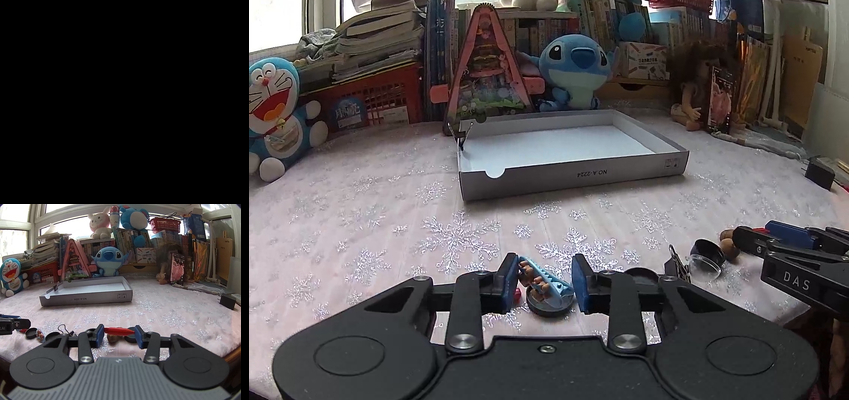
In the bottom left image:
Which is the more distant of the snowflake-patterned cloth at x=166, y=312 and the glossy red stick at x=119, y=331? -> I think the snowflake-patterned cloth.
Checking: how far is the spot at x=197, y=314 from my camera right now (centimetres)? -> Estimated at 24.4 centimetres.
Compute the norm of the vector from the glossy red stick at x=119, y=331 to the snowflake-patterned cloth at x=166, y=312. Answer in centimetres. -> Roughly 18.2 centimetres.
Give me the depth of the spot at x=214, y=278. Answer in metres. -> The depth is 0.555 metres.
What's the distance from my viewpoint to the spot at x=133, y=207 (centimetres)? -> Close to 63.8 centimetres.
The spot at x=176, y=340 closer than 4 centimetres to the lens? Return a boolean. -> false
